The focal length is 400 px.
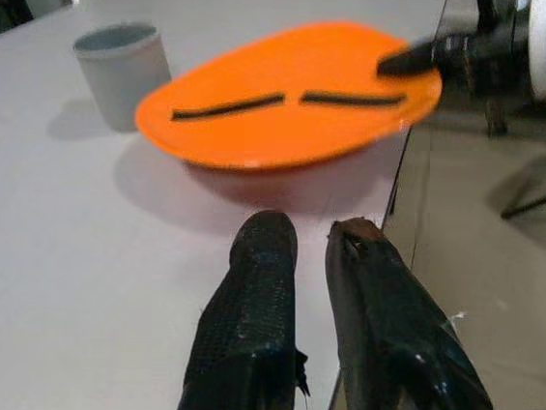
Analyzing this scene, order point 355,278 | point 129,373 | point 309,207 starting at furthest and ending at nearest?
point 309,207 → point 129,373 → point 355,278

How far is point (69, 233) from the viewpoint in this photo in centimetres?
27.8

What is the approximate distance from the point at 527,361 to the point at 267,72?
0.845 meters

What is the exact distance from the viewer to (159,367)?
199 millimetres

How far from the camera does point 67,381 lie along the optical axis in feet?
0.656

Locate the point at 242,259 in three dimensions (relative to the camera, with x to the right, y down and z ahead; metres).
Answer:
(-0.006, 0.010, 0.073)

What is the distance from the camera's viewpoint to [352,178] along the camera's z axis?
285 mm

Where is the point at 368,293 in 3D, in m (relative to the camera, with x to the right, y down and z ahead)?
(0.016, 0.015, 0.066)

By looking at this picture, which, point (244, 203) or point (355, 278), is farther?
point (244, 203)

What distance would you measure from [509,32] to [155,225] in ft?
0.821

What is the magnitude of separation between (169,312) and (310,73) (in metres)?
0.221

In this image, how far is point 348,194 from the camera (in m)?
0.274

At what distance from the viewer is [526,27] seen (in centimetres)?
21.5

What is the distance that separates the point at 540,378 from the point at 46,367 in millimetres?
935

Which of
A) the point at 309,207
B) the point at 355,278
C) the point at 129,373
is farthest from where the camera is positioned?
the point at 309,207

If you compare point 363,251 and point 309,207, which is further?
point 309,207

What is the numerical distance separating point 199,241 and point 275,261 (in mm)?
193

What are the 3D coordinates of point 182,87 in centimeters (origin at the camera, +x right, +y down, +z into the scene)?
(-7.7, -9.9, 33.3)

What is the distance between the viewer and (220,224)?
267 millimetres

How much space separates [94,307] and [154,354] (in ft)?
0.172

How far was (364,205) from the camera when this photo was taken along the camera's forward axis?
26.4 cm

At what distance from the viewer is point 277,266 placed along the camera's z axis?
0.231 ft

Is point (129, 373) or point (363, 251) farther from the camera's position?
point (129, 373)
